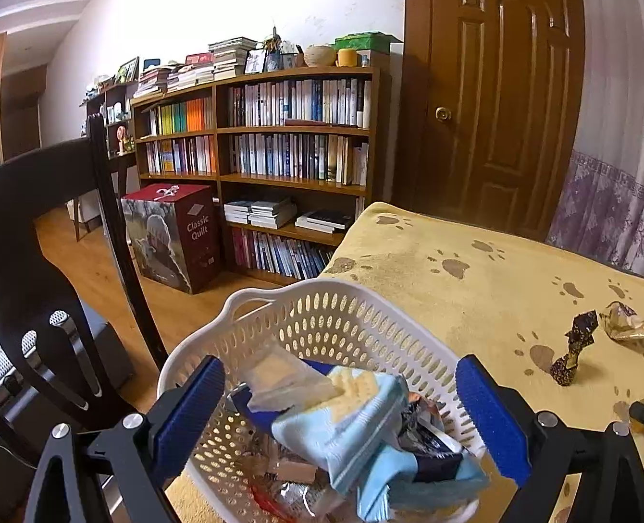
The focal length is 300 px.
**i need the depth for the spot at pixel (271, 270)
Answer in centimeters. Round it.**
About 169 centimeters

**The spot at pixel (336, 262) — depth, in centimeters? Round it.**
About 39 centimeters

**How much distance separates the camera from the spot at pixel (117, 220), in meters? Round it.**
About 0.37 meters

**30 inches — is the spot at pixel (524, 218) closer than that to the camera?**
No

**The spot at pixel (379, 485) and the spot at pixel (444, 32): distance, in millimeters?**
About 1494 millimeters

